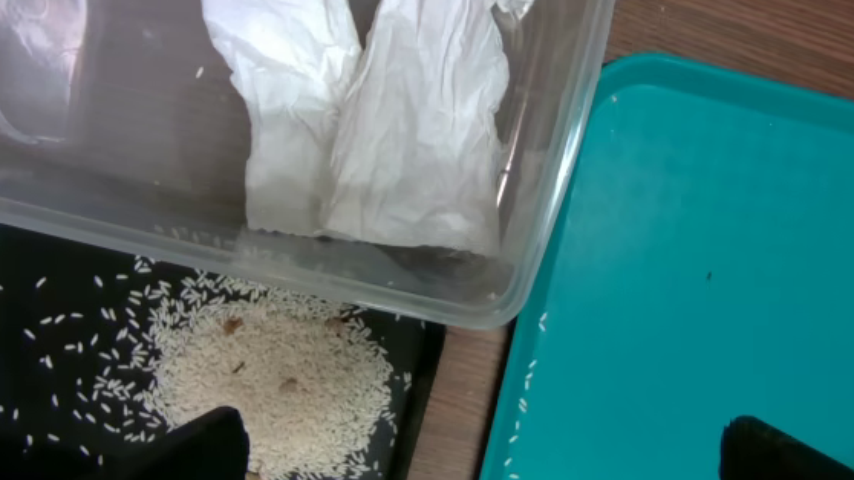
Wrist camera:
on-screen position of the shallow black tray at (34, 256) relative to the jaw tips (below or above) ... above
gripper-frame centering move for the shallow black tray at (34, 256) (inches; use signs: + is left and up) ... [+10.0, -1.9]
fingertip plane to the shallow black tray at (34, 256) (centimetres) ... 17.9
